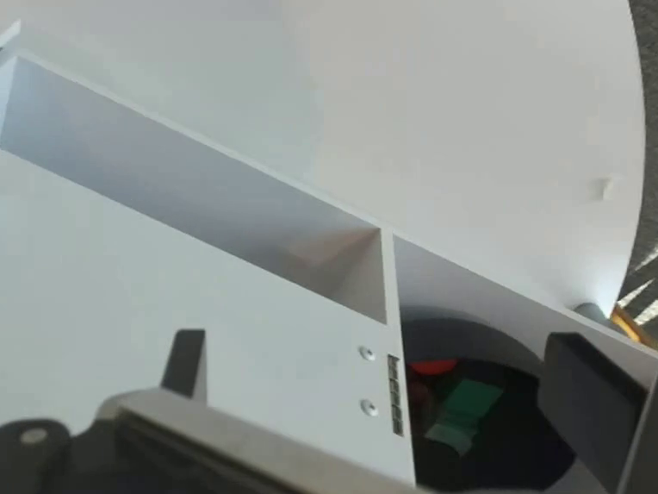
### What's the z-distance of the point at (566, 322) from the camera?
45.0 cm.

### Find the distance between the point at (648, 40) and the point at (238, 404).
113.3 cm.

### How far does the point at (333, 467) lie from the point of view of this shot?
8.7 cm.

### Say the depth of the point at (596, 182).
46.4 cm.

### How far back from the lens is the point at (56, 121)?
36.3 cm.

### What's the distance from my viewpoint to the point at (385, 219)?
48.0 cm.

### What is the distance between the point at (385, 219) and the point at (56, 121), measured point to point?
24.1 cm.

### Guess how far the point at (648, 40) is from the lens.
113.3 cm.

